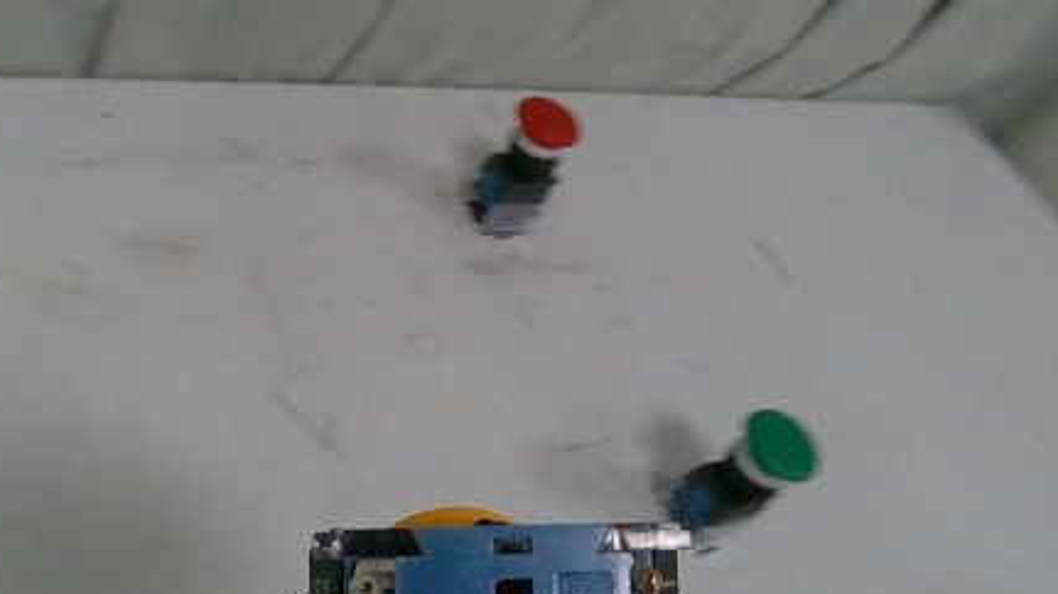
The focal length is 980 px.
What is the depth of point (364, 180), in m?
0.559
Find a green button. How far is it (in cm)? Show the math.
Pixel: (779, 443)
Endpoints: (781, 413), (781, 479)
Size in the image = 479 - 413 = 66 px
Real size ≈ 3.1 cm
Depth = focal length · real size / size in the image = 980 · 3.1 / 66 = 46.0 cm
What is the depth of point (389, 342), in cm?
49.5
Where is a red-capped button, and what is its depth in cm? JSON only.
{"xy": [551, 128], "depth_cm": 52.0}
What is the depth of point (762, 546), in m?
0.492
